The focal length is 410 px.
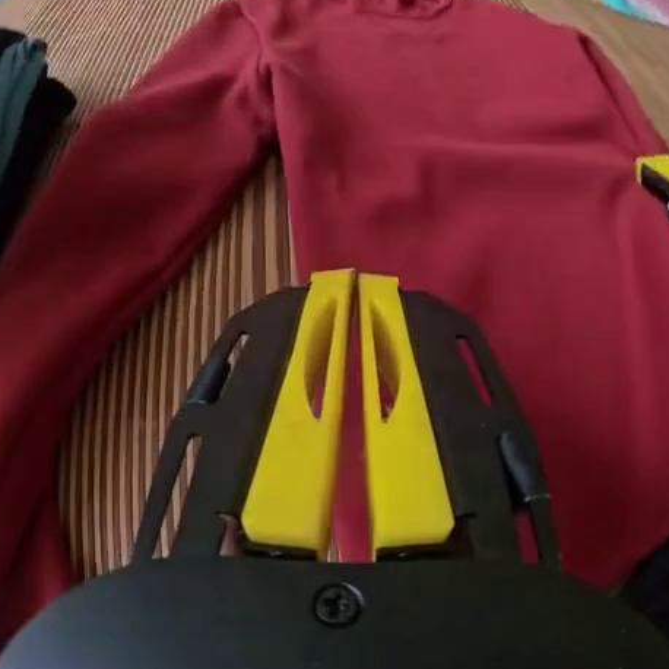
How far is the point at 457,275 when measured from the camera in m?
0.314

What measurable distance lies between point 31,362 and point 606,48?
3.130ft

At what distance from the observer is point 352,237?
0.316 meters

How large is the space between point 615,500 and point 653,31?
1.102 meters

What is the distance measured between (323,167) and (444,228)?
0.116m

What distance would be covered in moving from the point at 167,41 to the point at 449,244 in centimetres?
46.8

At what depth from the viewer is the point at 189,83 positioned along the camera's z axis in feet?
1.171

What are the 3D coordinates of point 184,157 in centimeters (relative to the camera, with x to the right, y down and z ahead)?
(-13.6, -15.5, 33.1)

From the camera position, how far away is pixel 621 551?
238 millimetres

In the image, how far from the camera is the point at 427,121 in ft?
1.234

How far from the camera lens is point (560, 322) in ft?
0.997

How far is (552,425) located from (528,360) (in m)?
0.053

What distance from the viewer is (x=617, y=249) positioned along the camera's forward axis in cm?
32.9

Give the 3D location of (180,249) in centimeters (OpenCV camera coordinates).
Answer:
(-12.5, -6.7, 31.5)

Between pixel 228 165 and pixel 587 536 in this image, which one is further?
pixel 228 165

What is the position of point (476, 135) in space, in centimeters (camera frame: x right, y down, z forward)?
(14.6, -20.2, 37.2)

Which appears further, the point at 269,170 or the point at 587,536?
the point at 269,170

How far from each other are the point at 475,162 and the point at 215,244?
24.9 cm

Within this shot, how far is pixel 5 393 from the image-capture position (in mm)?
228

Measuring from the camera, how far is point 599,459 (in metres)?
0.263
